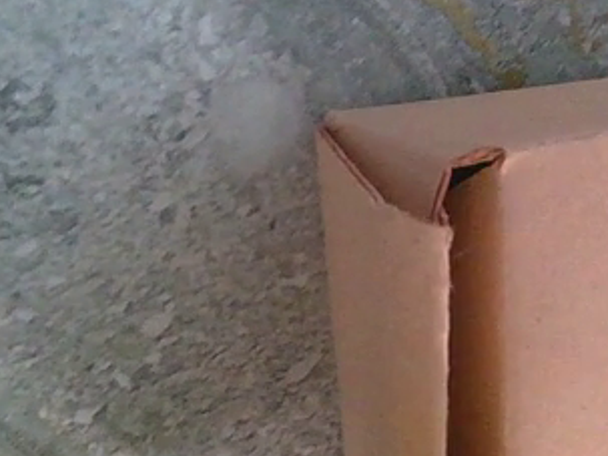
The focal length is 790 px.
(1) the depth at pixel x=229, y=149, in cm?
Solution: 9.8 cm.
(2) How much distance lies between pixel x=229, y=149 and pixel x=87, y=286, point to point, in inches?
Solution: 0.9 in.
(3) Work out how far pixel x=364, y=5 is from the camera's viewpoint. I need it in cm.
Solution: 10.2 cm.
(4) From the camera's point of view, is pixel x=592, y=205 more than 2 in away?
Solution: Yes.
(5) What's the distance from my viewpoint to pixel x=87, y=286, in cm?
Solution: 9.3 cm.
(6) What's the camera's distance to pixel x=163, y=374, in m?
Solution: 0.100 m.
